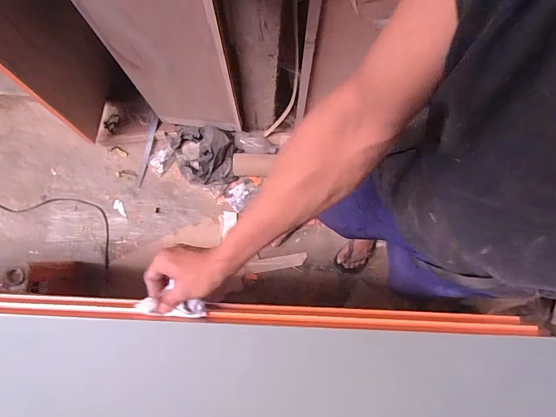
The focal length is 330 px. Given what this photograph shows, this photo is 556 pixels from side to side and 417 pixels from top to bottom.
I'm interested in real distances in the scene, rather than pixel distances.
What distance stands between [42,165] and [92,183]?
0.754 ft

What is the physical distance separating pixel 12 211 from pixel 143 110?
67.8 centimetres

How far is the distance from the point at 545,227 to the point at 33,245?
5.358 feet

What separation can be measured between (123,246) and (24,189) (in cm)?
48.5

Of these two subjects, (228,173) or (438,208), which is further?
(228,173)

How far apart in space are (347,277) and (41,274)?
3.711 feet

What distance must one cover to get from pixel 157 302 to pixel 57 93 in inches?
31.24

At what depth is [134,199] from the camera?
4.574 ft

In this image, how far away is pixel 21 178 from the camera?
139.7cm

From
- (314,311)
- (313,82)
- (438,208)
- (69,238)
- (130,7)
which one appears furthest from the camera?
(69,238)

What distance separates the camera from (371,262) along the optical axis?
1.378 metres

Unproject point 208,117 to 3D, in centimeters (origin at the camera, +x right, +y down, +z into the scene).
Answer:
(-26.5, -34.4, 126.0)

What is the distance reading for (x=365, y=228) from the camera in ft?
2.422

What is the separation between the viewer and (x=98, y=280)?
122.2cm

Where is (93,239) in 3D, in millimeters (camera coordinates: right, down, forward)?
(-760, 127, 1366)

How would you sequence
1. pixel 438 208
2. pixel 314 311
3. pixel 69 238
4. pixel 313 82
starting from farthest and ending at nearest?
pixel 69 238
pixel 313 82
pixel 314 311
pixel 438 208

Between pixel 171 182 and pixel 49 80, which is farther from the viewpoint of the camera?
pixel 171 182

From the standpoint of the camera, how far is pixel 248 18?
30.38 inches

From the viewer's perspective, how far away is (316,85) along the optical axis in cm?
87.8

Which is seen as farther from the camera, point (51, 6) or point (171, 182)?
point (171, 182)

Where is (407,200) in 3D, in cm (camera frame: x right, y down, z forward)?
(19.9, -1.2, 50.9)

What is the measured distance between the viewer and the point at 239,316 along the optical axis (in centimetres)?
49.1

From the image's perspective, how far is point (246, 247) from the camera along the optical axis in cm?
41.7
